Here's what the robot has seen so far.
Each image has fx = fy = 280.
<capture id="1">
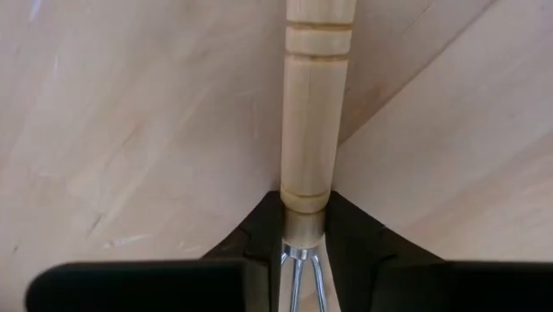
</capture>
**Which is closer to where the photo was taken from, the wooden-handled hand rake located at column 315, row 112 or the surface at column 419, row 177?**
The wooden-handled hand rake located at column 315, row 112.

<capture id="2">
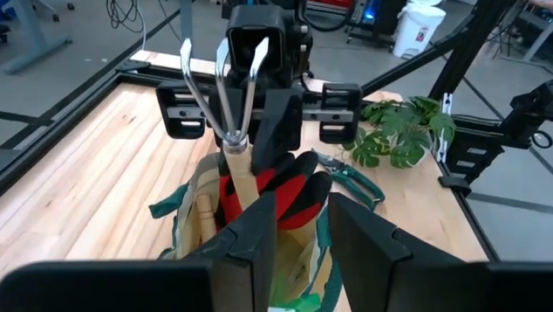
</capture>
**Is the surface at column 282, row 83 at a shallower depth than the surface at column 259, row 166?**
No.

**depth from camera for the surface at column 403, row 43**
133.9 inches.

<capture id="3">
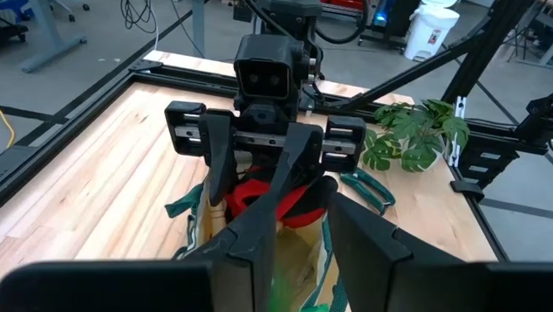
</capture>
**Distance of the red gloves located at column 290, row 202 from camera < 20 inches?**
Yes.

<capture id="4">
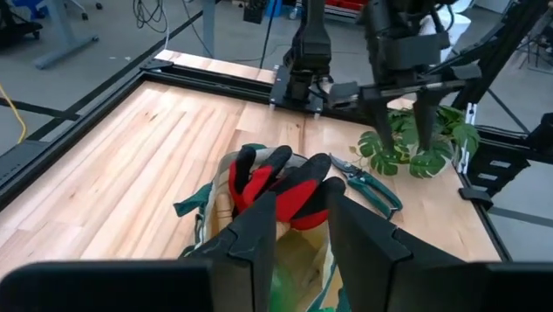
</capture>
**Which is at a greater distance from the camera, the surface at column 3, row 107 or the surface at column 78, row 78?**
The surface at column 78, row 78.

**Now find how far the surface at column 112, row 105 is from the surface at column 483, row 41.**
28.9 inches.

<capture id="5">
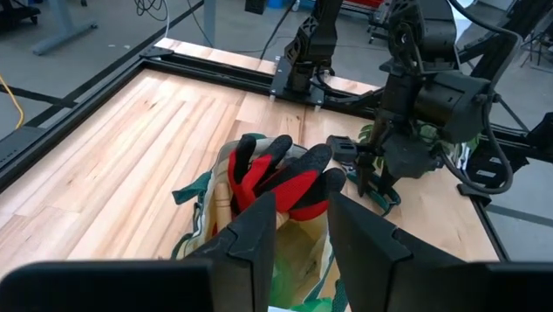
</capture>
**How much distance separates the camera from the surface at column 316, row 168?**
9.7 inches.

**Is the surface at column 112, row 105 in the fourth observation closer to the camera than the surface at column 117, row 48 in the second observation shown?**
Yes.

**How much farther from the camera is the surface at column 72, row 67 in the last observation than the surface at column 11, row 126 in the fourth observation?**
17.5 inches.

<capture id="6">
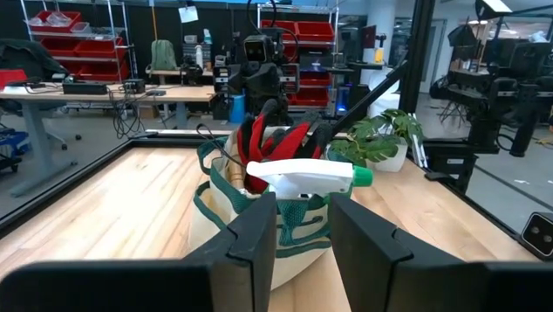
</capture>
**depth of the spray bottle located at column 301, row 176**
8.1 inches.

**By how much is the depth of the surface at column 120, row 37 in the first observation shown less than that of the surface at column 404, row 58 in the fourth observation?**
8.7 inches.

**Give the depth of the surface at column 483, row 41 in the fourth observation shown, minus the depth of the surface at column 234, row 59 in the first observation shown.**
17.3 inches.

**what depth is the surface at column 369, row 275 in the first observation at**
2.3 inches.

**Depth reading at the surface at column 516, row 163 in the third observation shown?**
84.6 inches.

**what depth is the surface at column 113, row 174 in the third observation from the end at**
17.6 inches.

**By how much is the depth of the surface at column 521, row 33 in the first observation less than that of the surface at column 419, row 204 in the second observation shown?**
16.3 inches.

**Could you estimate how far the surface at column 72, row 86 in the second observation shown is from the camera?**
82.6 inches.

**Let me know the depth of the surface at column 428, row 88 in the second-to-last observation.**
14.0 inches.

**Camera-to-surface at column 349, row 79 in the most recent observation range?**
159.6 inches.

